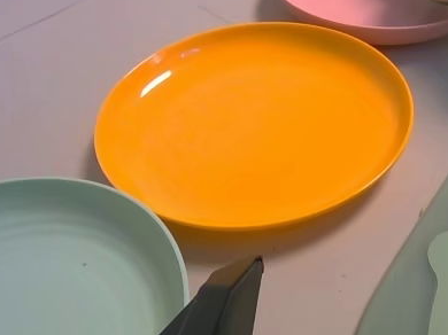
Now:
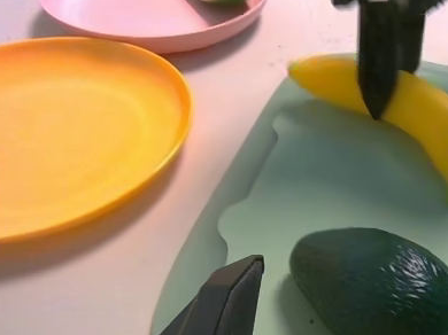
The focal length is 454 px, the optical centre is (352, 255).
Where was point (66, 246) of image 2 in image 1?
[273, 244]
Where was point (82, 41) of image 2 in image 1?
[308, 30]
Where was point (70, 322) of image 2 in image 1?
[272, 330]
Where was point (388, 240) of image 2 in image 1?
out of view
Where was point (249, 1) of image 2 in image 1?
out of view
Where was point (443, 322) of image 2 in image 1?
out of view
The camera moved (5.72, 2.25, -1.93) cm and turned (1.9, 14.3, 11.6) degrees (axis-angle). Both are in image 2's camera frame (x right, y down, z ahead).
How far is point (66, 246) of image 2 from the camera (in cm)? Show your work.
Match in image 1: (273, 244)
Lens distortion: small
Without the rotation = (273, 244) rotated by (-1.9, -14.3, -11.6) degrees = (150, 288)
Disparity in x = 150 − 66 = 84 px
Pixels from centre = 150 − 352 = -202 px
Depth = (focal length × move right − pixels from centre × move ahead) ÷ disparity = (454 × 5.72 − (-202) × (-1.93)) ÷ 84 = (2596.88 − 389.86) ÷ 84 = 2207.02 ÷ 84 = 26.3 cm
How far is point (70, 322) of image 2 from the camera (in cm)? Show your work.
Match in image 1: (272, 330)
Lens distortion: small
Without the rotation = (272, 330) rotated by (-1.9, -14.3, -11.6) degrees = (167, 380)
Disparity in x = 167 − 70 = 97 px
Pixels from centre = 167 − 352 = -185 px
Depth = (focal length × move right − pixels from centre × move ahead) ÷ disparity = (454 × 5.72 − (-185) × (-1.93)) ÷ 97 = (2596.88 − 357.05) ÷ 97 = 2239.83 ÷ 97 = 23.1 cm
